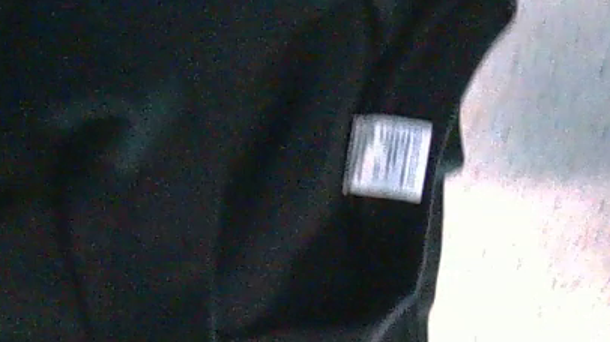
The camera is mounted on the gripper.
[request] The white care label width (m)?
[reply] Something like 0.027 meters.
[request] Tell me the distance from the viewpoint to the white care label. (in m)
[reply] That's 0.202 meters.
